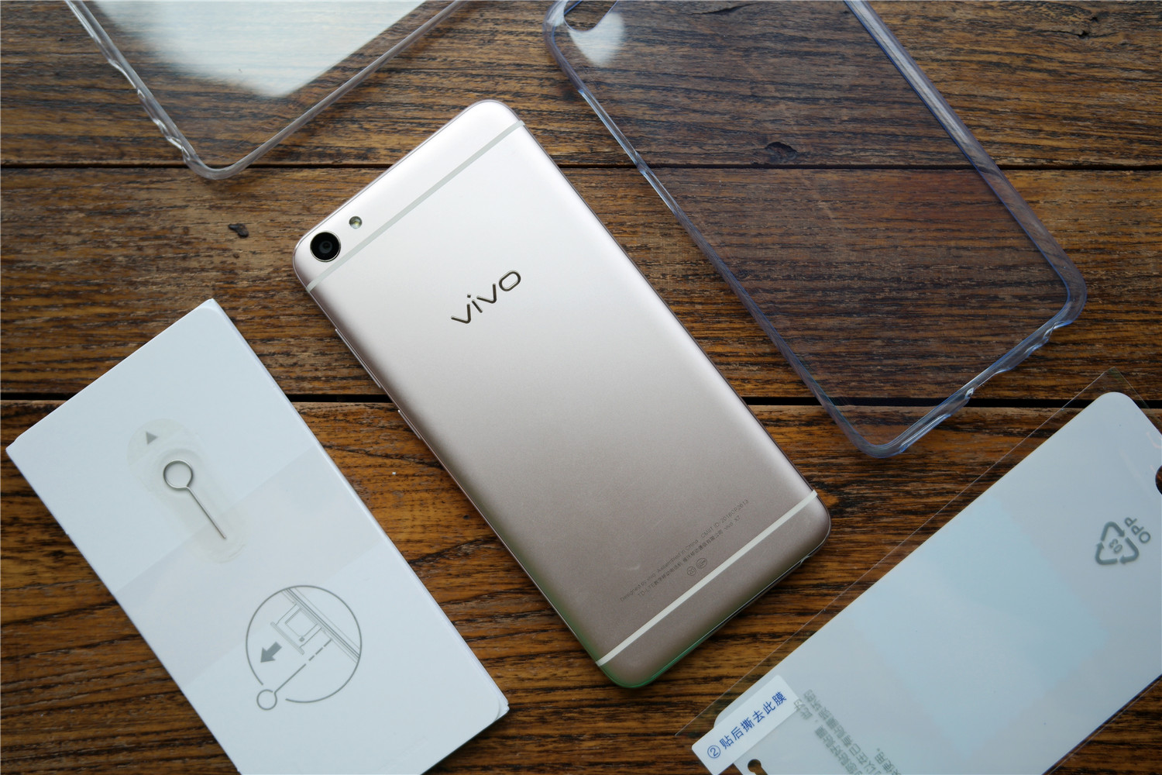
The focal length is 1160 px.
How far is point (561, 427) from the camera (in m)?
0.298
